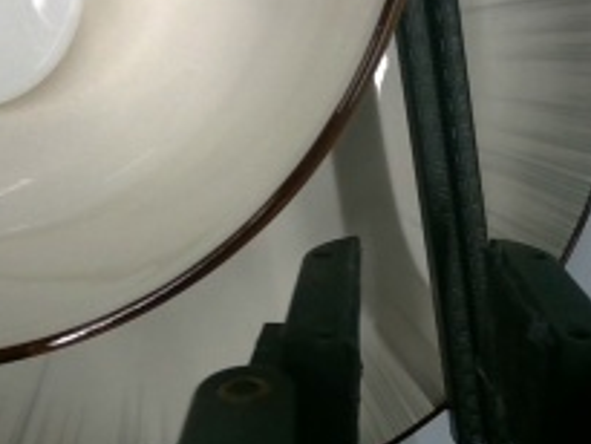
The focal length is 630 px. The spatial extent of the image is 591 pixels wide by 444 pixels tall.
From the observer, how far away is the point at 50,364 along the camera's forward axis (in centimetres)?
14.2

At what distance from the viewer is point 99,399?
0.141 meters

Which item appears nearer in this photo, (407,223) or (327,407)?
(327,407)

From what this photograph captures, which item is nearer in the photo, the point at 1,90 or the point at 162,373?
the point at 1,90

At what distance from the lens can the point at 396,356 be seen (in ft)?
0.453

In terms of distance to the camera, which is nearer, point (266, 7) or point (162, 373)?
point (266, 7)

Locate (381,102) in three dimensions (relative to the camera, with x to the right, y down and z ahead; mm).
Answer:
(19, -25, 132)

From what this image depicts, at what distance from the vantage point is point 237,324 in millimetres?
145

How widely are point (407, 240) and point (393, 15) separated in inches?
3.15

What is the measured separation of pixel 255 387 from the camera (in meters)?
0.071

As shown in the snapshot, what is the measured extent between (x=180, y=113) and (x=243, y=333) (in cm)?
5.7

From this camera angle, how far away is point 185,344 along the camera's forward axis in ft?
0.475

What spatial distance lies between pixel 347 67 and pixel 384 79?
6.3 centimetres

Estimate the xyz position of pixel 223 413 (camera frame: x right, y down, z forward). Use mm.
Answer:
(-7, 20, 66)

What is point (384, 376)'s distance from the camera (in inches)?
5.42

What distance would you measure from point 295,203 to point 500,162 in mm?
45

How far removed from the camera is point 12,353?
72 mm

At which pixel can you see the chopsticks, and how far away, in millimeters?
[456, 168], 95 millimeters
